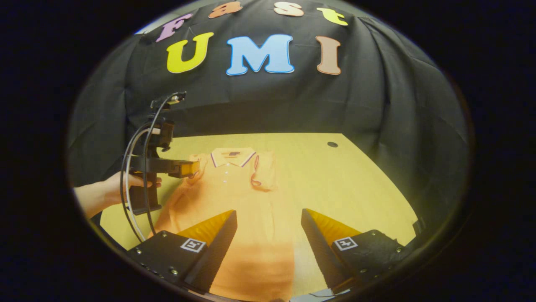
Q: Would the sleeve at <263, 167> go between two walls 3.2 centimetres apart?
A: no
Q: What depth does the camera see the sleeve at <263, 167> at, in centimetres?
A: 40.9 centimetres
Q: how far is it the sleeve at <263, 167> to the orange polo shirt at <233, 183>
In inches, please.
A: 4.2 inches
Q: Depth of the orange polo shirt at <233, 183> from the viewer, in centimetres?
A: 36.3 centimetres
